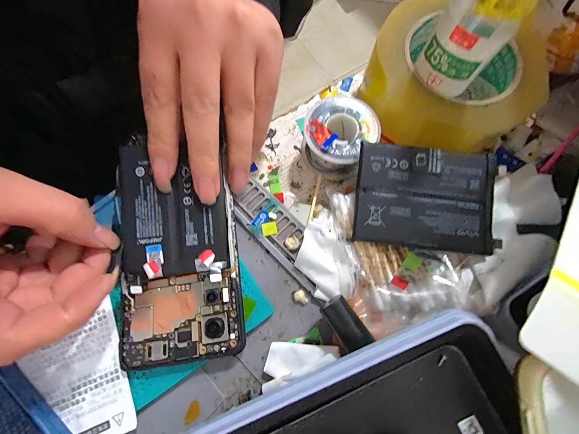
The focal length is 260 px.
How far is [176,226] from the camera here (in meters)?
0.167

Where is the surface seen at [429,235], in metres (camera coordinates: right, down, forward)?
(0.088, 0.012, 0.161)

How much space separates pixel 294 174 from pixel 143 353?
6.11 inches

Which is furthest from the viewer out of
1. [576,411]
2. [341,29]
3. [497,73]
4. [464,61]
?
[341,29]

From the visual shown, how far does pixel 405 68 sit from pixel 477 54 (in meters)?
0.043

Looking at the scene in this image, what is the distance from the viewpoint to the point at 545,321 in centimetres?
9.7

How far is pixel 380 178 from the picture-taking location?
6.49 inches

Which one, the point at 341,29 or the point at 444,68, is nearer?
the point at 444,68

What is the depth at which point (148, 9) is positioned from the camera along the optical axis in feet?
0.436

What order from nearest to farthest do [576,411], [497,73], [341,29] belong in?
[576,411] < [497,73] < [341,29]

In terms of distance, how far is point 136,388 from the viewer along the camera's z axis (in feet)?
0.505

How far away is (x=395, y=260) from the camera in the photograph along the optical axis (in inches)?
6.46

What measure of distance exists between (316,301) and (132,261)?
0.395 feet

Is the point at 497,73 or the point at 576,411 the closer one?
the point at 576,411

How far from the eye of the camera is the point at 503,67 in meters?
0.192

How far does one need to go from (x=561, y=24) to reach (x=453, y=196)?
0.148m

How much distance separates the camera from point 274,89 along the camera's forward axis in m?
0.167

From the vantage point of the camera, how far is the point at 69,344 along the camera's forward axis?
6.23 inches

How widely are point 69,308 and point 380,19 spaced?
5.418ft

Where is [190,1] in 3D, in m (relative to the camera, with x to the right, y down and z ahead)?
(-0.050, -0.109, 0.130)

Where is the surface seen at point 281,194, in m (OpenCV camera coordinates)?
(-0.006, -0.017, 0.195)

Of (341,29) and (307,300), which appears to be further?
(341,29)

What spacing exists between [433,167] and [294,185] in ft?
0.317
